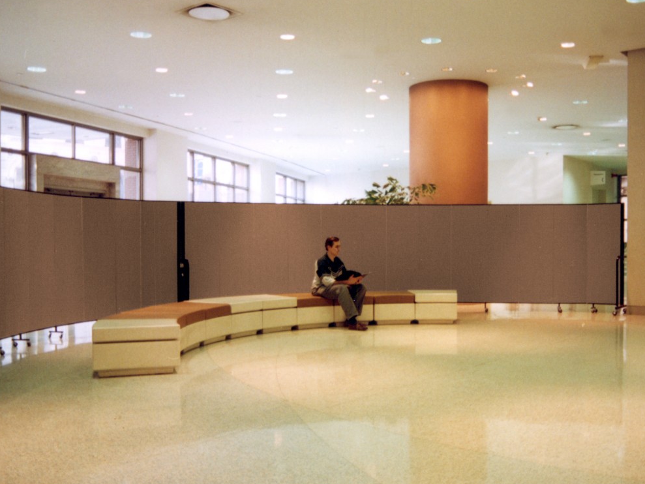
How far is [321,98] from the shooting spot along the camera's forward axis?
1687 cm

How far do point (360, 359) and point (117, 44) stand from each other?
7.41m

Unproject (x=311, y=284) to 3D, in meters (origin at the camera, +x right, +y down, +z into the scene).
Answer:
(-0.21, 0.79, 13.01)

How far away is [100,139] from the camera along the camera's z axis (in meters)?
19.8

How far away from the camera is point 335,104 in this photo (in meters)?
17.7

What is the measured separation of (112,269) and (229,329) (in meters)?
2.29

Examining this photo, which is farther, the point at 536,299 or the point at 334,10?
the point at 536,299

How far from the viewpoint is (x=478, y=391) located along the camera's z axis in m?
6.35

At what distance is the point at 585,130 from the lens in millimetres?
22702

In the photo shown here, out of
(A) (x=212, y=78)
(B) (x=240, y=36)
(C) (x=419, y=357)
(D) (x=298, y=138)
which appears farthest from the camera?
(D) (x=298, y=138)

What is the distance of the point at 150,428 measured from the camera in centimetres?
511

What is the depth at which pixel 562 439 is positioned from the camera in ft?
15.8

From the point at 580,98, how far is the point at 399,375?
12659 millimetres

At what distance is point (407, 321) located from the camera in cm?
1151

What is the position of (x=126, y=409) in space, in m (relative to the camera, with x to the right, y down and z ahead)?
(-1.61, 1.38, 5.66)

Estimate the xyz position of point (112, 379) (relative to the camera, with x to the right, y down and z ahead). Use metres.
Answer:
(-2.10, 1.38, 6.90)

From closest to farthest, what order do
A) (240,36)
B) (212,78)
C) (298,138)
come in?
(240,36), (212,78), (298,138)

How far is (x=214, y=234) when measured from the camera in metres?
11.9

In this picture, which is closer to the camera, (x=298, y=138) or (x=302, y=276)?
(x=302, y=276)

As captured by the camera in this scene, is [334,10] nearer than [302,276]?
Yes

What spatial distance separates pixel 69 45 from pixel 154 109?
20.0 feet

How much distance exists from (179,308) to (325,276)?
2.83m

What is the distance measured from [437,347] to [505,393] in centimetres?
270
